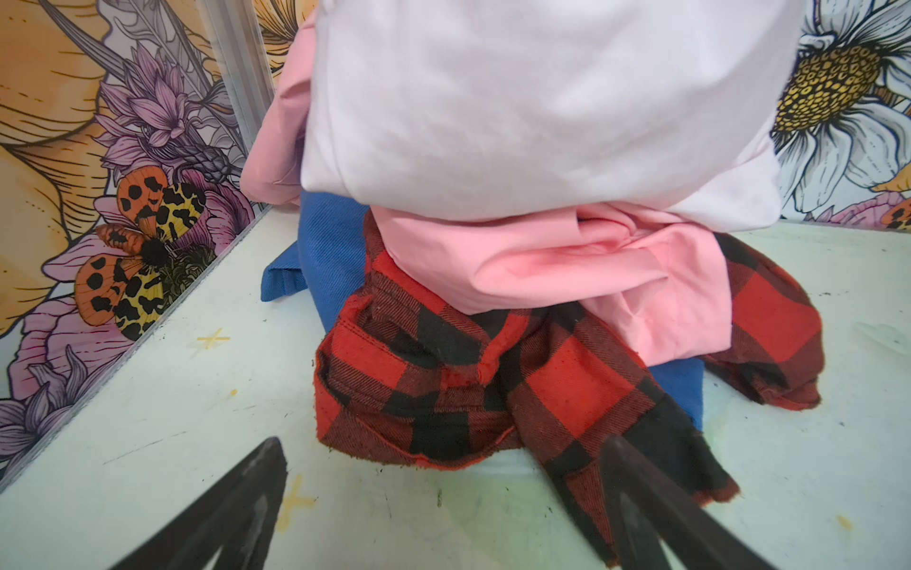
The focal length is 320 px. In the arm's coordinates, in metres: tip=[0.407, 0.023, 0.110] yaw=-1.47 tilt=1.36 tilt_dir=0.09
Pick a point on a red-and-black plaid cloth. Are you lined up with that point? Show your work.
Red-and-black plaid cloth: at (441, 386)
Spot straight below the gripper: (436, 554)
Gap right in the image ≈ 0.001 m
Gap up in the image ≈ 0.053 m
Image right, in the arm's axes = (cos(yaw), sin(yaw)) = (cos(-1.47), sin(-1.47)) = (0.101, -0.995)
Image up, in the arm's axes = (-sin(yaw), cos(yaw)) = (0.995, 0.101)
Move = gap right × image right + gap up × image up = 0.001 × (0.101, -0.995) + 0.053 × (0.995, 0.101) = (0.053, 0.004) m
Target = tip + move = (0.407, 0.023) + (0.053, 0.004) = (0.460, 0.027) m
Length of the move = √(0.053² + 0.004²) = 0.053 m
Lined up (within 0.02 m)? 0.053 ≥ 0.02, so no
